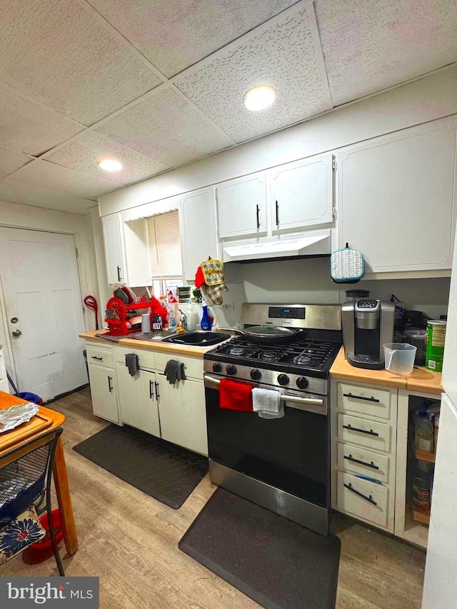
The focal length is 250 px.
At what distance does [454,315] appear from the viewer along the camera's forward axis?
2.22ft

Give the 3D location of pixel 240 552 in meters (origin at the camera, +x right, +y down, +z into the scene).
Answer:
(0.07, 1.30, 1.31)

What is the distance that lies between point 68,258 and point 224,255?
2.49 meters

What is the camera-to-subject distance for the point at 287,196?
170 centimetres

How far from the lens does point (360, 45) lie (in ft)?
3.53

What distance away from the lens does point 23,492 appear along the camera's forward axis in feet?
3.38

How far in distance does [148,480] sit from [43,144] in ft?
8.08

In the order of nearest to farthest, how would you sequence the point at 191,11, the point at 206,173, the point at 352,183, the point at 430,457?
the point at 191,11 < the point at 430,457 < the point at 352,183 < the point at 206,173

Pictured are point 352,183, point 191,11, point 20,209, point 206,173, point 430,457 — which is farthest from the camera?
point 20,209

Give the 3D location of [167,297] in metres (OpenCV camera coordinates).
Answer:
(-0.67, -0.08, 2.73)

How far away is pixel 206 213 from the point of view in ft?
6.72

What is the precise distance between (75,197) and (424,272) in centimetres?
325

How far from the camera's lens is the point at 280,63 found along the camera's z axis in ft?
3.76

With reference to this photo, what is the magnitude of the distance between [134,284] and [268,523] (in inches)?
90.7

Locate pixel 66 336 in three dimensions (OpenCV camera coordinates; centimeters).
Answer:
(-213, 42, 329)

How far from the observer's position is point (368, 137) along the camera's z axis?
1445mm

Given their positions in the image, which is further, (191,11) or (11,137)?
(11,137)

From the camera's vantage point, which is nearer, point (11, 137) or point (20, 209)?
point (11, 137)

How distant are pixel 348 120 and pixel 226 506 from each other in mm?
2489

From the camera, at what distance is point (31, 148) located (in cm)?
176

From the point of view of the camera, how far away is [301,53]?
1.10 meters

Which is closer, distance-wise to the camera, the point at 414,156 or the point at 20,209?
the point at 414,156

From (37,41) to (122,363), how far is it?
2041 millimetres
